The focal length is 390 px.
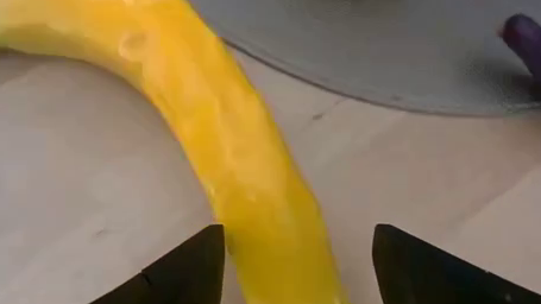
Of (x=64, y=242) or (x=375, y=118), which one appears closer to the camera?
(x=64, y=242)

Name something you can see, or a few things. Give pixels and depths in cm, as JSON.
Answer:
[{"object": "banana", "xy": [197, 128], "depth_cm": 12.1}]

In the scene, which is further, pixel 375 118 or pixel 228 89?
pixel 375 118

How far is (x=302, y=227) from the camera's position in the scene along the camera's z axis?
117 millimetres

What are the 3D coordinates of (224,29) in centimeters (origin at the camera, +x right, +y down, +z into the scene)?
(-1.9, -5.1, 16.2)

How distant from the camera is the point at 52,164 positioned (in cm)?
13.6

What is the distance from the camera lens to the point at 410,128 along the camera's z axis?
0.166 metres

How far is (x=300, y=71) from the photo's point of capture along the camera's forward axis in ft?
0.534

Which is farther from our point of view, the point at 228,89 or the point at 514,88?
the point at 514,88

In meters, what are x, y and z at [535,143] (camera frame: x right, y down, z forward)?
(0.118, -0.004, 0.174)

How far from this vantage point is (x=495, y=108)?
17.5 cm

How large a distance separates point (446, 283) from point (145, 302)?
0.053 m

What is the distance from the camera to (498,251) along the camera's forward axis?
0.521 ft

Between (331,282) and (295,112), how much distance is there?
7.0cm

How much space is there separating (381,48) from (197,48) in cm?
8.7

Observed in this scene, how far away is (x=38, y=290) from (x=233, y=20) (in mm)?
126

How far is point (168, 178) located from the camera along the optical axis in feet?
0.466

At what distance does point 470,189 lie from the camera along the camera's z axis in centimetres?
16.4
